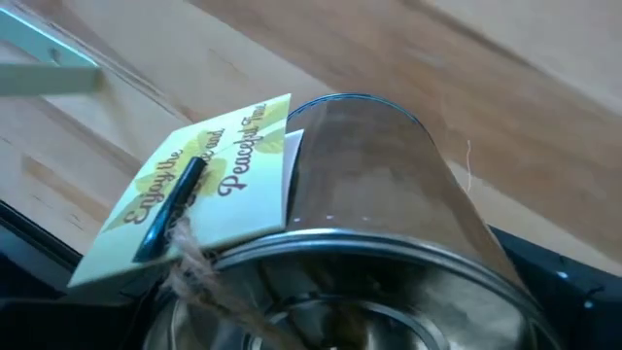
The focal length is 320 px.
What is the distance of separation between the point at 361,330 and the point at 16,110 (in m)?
0.251

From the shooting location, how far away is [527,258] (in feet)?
0.246

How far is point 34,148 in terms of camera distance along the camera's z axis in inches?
8.06

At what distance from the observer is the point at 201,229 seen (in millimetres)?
69

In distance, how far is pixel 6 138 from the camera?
20.8cm

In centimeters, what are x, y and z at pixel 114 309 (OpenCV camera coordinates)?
(-3.4, 2.3, 5.2)

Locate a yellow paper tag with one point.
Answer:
(251, 199)

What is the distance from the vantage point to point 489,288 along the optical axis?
63 mm

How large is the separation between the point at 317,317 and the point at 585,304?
0.052 metres

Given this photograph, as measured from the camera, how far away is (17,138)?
0.206 m

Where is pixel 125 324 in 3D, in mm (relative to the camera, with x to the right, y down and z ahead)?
(-33, 26, 54)

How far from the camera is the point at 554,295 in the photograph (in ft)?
0.214

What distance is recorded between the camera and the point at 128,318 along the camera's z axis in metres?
0.055
